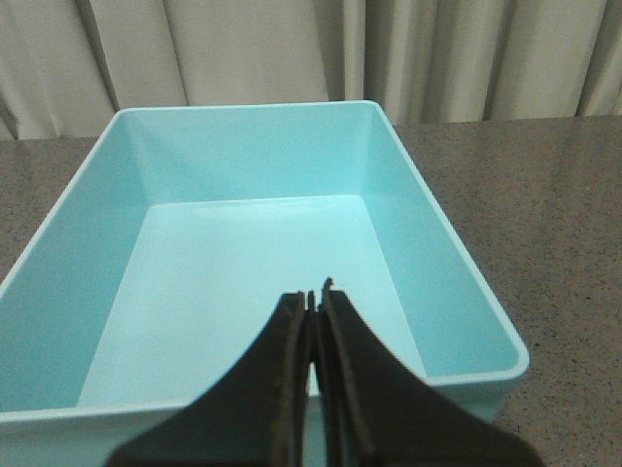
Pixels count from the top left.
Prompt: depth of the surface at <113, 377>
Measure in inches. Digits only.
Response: 12.3

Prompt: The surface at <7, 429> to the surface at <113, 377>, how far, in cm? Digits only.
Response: 13.4

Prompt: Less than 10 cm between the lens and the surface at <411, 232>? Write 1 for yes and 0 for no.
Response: 0

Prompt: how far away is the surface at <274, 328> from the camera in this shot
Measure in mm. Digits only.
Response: 99

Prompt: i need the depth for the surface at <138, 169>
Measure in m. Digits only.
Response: 0.454

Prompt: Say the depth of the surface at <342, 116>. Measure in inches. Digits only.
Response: 17.7

